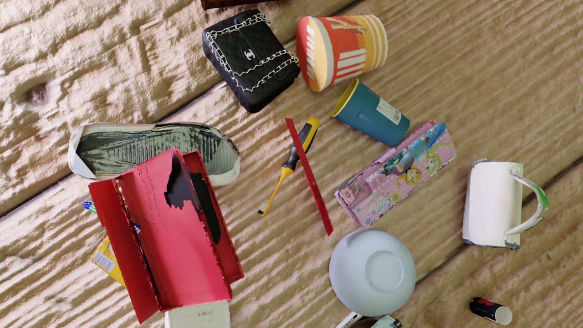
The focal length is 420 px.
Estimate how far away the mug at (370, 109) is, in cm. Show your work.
Opposite edges: (341, 95), (404, 136)
Real size across the view ≈ 13.2 cm
Size in pixels = sqrt((404 - 341)^2 + (136 - 95)^2) = 75 px
Distance = focal length * real size / size in pixels = 420 * 13.2 / 75 = 73.9 cm
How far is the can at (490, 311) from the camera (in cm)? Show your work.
Opposite edges: (469, 303), (512, 319)
Real size across the view ≈ 7.9 cm
Size in pixels = sqrt((512 - 469)^2 + (319 - 303)^2) = 46 px
Distance = focal length * real size / size in pixels = 420 * 7.9 / 46 = 72.1 cm
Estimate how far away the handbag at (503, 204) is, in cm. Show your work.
Opposite edges: (505, 162), (505, 248)
Real size across the view ≈ 14.3 cm
Size in pixels = 248 - 162 = 86 px
Distance = focal length * real size / size in pixels = 420 * 14.3 / 86 = 69.8 cm
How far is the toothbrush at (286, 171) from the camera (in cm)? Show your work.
Opposite edges: (317, 118), (259, 214)
Real size across the view ≈ 19.6 cm
Size in pixels = sqrt((317 - 259)^2 + (214 - 118)^2) = 112 px
Distance = focal length * real size / size in pixels = 420 * 19.6 / 112 = 73.5 cm
